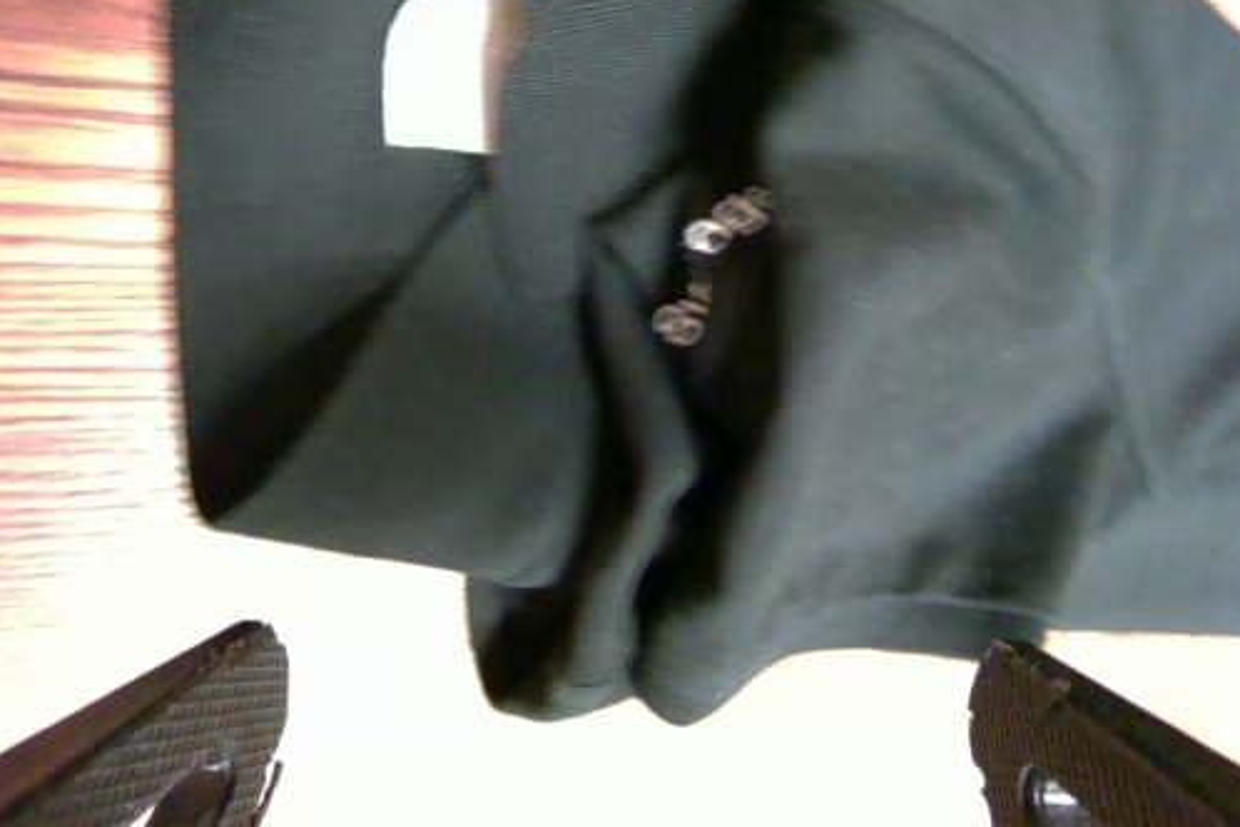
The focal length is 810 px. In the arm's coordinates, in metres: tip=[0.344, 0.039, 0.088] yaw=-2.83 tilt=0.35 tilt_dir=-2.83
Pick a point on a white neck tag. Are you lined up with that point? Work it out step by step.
White neck tag: pixel (459, 28)
Where the gripper would land: (482, 355)
Error right in the picture ≈ 0.001 m
Error up in the picture ≈ 0.065 m
Picture right, in the arm's axes = (cos(yaw), sin(yaw)) = (cos(-2.83), sin(-2.83)) = (-0.952, -0.307)
Picture up, in the arm's axes = (-sin(yaw), cos(yaw)) = (0.307, -0.952)
Move = error right * picture right + error up * picture up = 0.001 * (-0.952, -0.307) + 0.065 * (0.307, -0.952) = (0.019, -0.062) m
Goal = tip + move = (0.344, 0.039) + (0.019, -0.062) = (0.363, -0.023) m
Distance to move = sqrt(0.019^2 + (-0.062)^2) = 0.065 m
Lined up (within 0.02 m)? 0.065 >= 0.02, so no
